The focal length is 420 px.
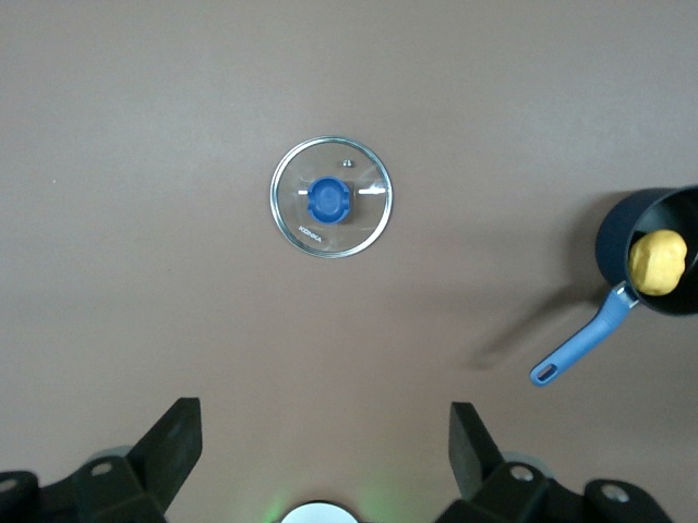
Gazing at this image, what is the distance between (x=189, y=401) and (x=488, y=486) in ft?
0.322

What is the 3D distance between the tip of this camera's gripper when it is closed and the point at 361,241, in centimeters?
45.8

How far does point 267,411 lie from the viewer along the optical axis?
0.661m

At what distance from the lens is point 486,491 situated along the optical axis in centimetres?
10.3

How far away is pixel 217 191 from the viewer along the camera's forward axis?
603 mm

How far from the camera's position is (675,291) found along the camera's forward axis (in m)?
0.566

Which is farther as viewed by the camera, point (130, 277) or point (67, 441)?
point (67, 441)

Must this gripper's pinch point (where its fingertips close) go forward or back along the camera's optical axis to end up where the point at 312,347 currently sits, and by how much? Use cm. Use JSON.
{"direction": "forward", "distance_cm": 47.7}

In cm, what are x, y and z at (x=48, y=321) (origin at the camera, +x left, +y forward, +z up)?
(46.6, 64.2, -8.6)

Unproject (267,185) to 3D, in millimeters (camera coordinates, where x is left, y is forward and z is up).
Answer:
(120, 601, 114)

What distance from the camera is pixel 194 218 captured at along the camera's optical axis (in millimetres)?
610

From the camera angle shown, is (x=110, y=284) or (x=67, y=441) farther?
(x=67, y=441)

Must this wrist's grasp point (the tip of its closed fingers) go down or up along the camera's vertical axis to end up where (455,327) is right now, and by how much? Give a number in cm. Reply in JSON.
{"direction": "down", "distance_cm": 2.9}

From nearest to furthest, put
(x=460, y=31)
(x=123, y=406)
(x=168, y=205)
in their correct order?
(x=460, y=31)
(x=168, y=205)
(x=123, y=406)

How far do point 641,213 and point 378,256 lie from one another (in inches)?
13.45

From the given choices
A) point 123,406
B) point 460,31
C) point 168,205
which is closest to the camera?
point 460,31

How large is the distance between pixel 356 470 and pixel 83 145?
2.089ft

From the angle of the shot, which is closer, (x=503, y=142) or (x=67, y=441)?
(x=503, y=142)

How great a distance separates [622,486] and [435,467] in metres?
0.637

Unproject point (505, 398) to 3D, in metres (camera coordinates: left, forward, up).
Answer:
(-0.236, 0.650, -0.204)

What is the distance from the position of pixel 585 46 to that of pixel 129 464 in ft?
2.223

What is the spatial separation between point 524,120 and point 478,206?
0.430 ft

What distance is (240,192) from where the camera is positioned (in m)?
0.603

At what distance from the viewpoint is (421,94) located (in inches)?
22.63

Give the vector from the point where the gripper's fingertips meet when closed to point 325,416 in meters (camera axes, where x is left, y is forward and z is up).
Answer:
(0.032, 0.497, -0.174)

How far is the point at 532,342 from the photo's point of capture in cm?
63.4

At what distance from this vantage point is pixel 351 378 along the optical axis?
2.130 feet
